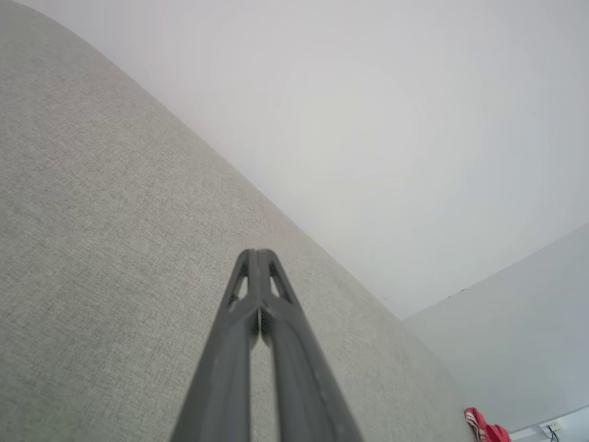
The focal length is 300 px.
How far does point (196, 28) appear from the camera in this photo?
0.492m

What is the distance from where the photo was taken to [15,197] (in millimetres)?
168

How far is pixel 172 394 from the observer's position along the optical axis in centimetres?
17.8

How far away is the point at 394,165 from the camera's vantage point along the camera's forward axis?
64.1 centimetres

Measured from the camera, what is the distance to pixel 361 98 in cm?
56.3

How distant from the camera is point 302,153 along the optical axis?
2.038 feet

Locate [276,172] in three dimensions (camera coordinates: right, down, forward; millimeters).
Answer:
(-39, -106, 643)

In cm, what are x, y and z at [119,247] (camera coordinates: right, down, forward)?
(-12.4, 1.9, 20.4)

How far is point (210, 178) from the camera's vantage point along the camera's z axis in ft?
1.181

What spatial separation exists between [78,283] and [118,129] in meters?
0.184

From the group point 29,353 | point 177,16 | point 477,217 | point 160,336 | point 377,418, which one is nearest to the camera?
point 29,353

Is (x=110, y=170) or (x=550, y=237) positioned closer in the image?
(x=110, y=170)

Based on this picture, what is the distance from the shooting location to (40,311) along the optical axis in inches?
5.79

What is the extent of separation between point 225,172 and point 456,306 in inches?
29.89

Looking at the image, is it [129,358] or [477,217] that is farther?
[477,217]

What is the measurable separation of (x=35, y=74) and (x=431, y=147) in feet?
2.068

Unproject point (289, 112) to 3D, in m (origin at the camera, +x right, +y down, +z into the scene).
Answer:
(-0.009, -0.210, 0.575)

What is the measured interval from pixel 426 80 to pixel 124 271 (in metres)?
0.563

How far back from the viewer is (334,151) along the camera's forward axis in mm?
622

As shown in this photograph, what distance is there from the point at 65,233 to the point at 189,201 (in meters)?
0.126

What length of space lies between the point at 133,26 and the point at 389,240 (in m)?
0.685

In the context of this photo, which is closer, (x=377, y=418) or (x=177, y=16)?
(x=377, y=418)

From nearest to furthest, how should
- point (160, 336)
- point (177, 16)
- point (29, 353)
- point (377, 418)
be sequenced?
point (29, 353) → point (160, 336) → point (377, 418) → point (177, 16)
